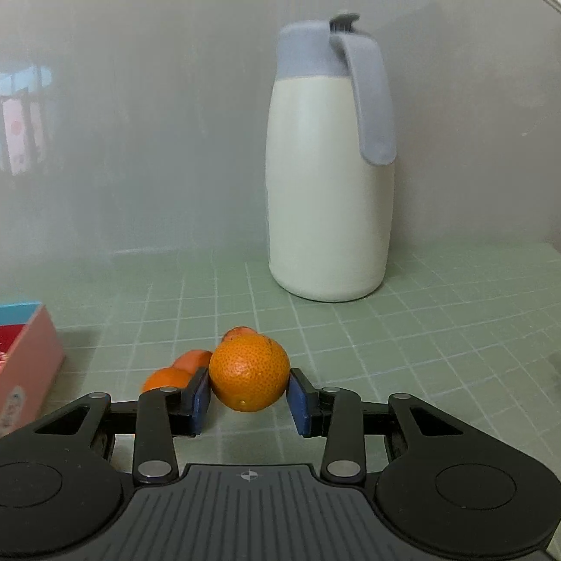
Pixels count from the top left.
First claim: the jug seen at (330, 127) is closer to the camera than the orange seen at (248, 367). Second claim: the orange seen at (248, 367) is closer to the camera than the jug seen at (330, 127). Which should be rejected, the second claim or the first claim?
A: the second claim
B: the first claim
B
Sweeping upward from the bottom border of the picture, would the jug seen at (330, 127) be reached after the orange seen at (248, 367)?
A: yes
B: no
A
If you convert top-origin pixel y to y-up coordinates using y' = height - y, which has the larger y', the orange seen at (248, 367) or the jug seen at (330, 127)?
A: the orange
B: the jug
B
